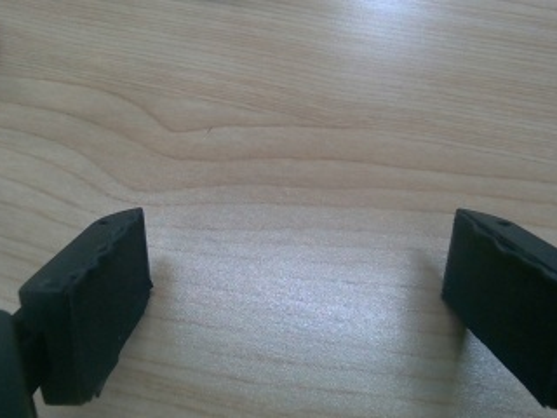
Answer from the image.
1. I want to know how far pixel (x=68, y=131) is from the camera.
Approximately 127 millimeters
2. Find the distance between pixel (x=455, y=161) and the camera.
Approximately 127 millimeters
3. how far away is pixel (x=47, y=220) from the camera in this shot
Approximately 112 millimeters
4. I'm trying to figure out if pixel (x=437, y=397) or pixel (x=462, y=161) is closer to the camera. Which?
Pixel (x=437, y=397)
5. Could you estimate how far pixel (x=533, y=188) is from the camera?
Approximately 123 millimeters
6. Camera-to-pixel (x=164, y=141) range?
Approximately 127 millimeters
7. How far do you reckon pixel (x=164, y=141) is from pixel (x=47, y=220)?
Approximately 44 millimeters
